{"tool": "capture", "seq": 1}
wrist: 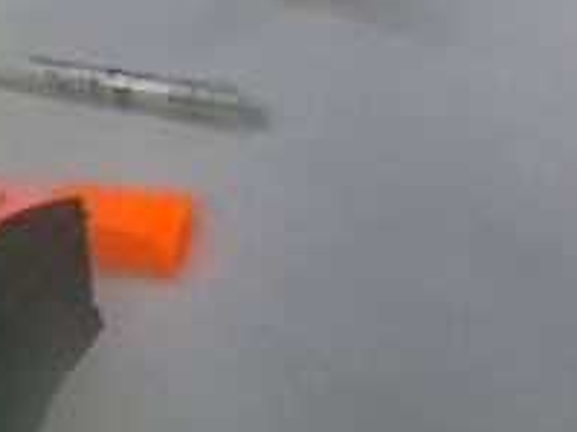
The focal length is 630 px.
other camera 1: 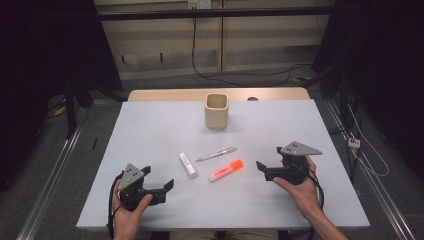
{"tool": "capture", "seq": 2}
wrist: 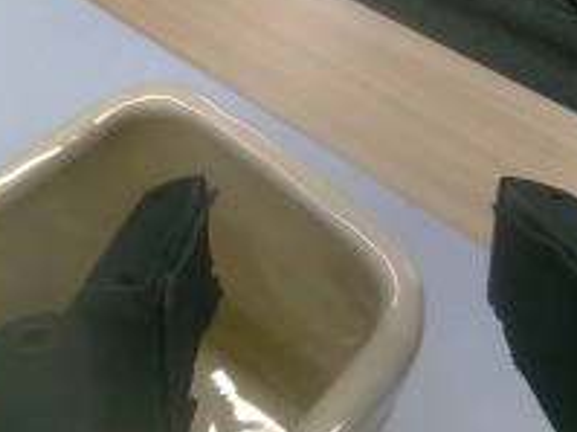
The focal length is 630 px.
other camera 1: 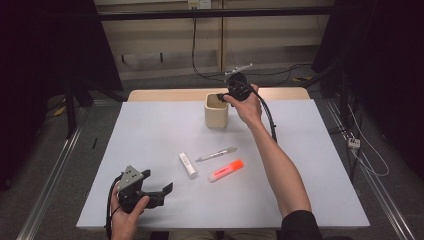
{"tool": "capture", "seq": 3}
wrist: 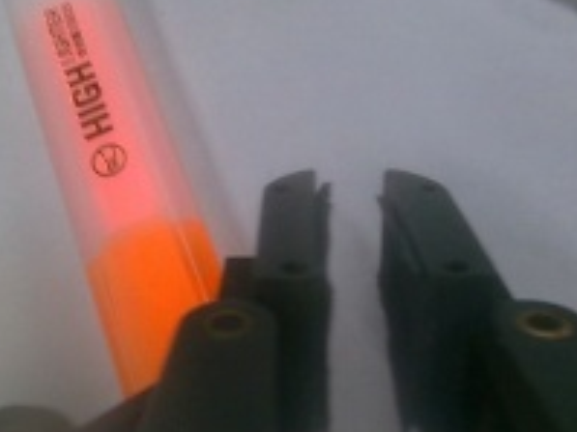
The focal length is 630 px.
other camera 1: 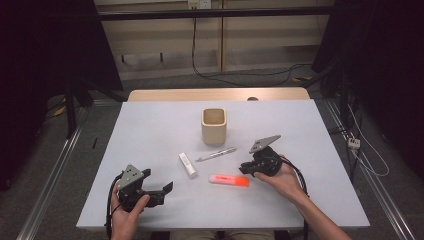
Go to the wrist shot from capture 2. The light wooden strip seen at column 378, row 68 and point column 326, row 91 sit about 31 mm from each other.
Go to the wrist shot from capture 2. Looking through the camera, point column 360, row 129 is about 290 mm away.
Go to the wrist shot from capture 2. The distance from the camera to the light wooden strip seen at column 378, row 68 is 310 mm.
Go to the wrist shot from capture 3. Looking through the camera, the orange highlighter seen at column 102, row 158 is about 126 mm away.
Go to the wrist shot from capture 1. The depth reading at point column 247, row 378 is 165 mm.
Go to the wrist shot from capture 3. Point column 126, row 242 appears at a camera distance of 118 mm.
